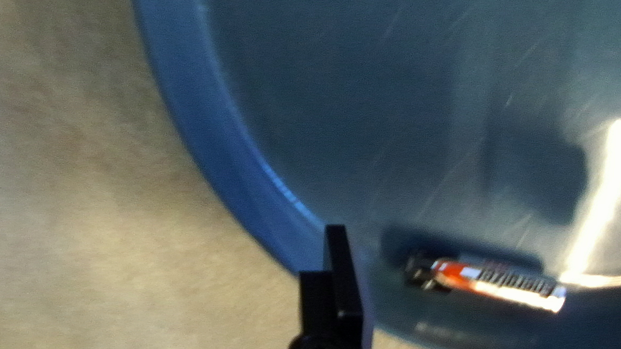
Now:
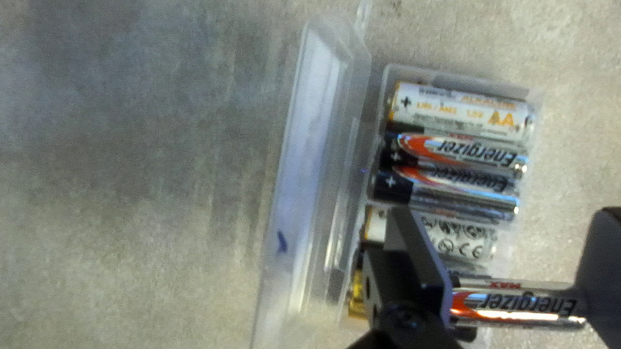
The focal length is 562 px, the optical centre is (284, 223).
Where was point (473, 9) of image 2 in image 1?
out of view
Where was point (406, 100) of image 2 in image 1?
out of view
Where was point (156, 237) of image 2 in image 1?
out of view
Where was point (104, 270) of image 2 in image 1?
out of view
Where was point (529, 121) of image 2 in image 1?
out of view
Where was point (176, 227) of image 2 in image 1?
out of view
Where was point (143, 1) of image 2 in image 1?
out of view
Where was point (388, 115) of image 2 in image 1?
out of view
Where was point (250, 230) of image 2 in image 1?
out of view
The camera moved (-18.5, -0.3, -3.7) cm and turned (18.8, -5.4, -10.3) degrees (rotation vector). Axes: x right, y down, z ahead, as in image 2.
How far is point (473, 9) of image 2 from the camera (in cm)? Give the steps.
In image 1: out of view, so can't triangulate
Depth ≈ 21.7 cm
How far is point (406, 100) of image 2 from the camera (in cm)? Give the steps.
In image 1: out of view, so can't triangulate
Depth ≈ 19.4 cm
